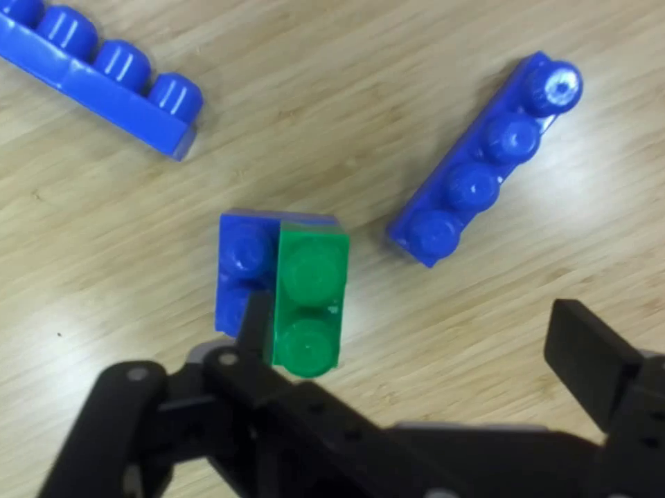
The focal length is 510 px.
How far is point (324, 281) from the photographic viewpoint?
20.6 centimetres

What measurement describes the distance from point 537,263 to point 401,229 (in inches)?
3.68

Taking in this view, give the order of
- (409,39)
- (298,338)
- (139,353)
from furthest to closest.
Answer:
(139,353)
(409,39)
(298,338)

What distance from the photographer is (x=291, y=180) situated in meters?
0.295

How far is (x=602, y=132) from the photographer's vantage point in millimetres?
298

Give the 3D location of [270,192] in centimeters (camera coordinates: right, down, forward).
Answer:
(-3.6, -3.3, 29.5)

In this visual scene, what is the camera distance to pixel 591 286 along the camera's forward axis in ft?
1.033

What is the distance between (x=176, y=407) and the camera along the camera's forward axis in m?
0.108

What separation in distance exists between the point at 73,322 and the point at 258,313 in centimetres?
21.6

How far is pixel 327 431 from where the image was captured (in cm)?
8.5

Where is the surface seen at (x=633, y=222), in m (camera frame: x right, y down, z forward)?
(0.180, -0.016, 0.309)

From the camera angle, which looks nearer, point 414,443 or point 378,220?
point 414,443

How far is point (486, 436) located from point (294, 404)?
0.036 meters

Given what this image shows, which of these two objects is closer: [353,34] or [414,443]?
[414,443]

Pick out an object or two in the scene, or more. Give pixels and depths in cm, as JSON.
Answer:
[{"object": "green block", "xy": [308, 297], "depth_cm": 20.7}]

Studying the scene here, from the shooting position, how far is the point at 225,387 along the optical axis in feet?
0.345

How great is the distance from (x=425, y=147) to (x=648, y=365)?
19.7cm

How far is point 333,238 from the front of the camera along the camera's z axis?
20.8cm
